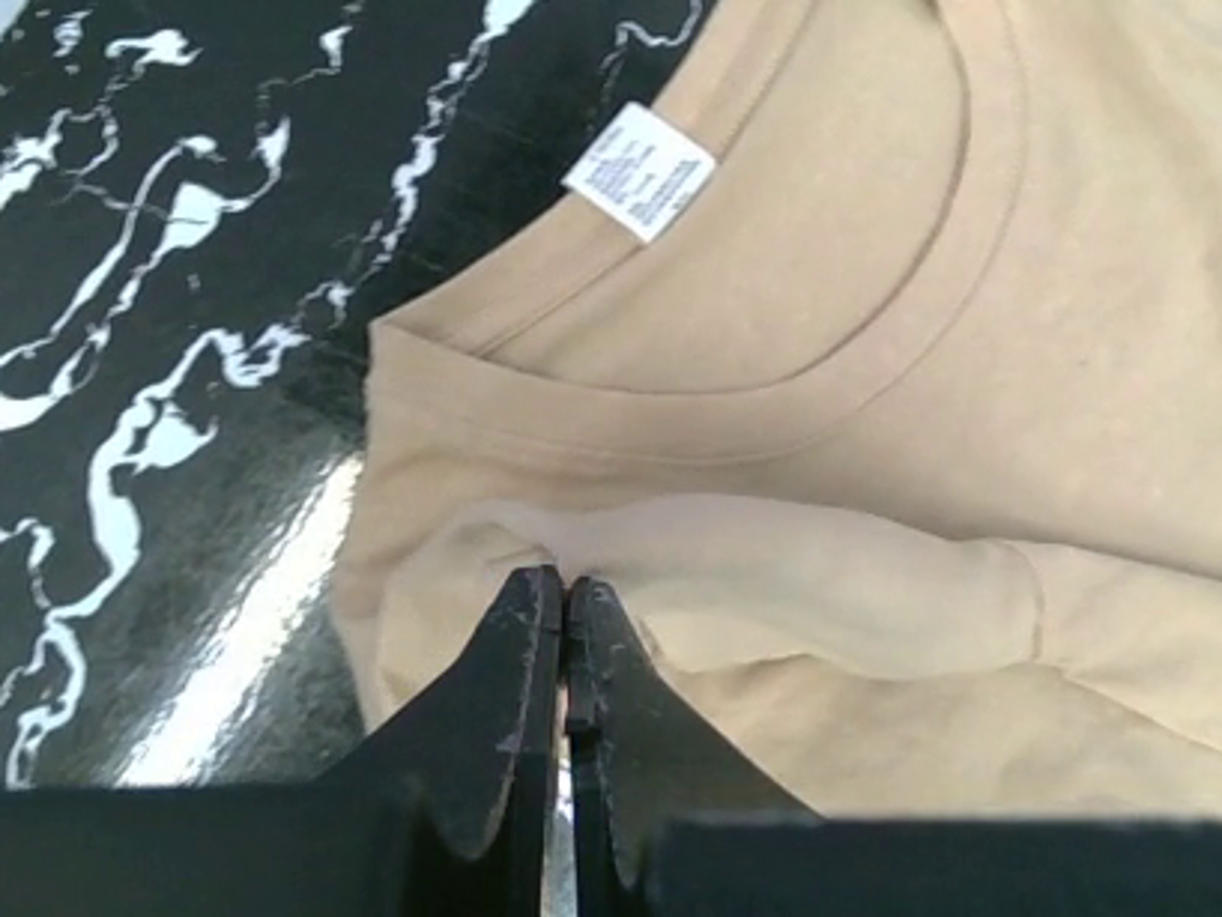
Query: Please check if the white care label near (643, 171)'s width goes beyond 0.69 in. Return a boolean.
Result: true
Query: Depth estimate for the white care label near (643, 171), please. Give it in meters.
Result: The white care label near (643, 171) sits about 0.322 m away.
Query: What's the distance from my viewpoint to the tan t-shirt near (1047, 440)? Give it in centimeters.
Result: Maybe 32.5 cm.
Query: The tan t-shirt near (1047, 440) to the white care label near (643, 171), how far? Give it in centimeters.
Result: I get 13.5 cm.
